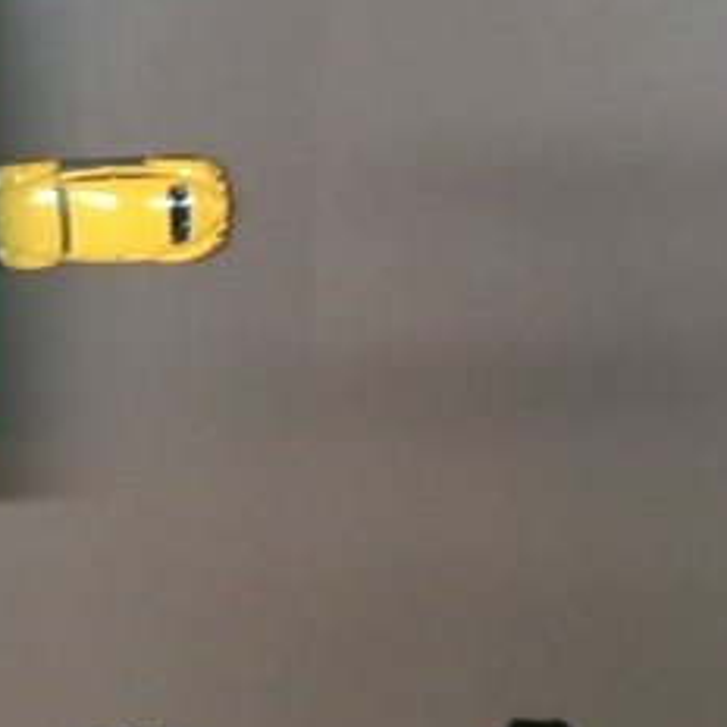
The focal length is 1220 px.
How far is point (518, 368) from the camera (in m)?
0.577
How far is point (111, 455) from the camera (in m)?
0.586
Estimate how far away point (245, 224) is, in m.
0.561
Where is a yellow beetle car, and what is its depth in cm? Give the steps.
Pixel: (158, 208)
Edge pixels: (108, 162), (110, 262)
Apparent size = sqrt((110 - 108)^2 + (262 - 162)^2) = 100 px
True size: about 4.4 cm
Distance = focal length * true size / apparent size = 1220 * 4.4 / 100 = 53.7 cm
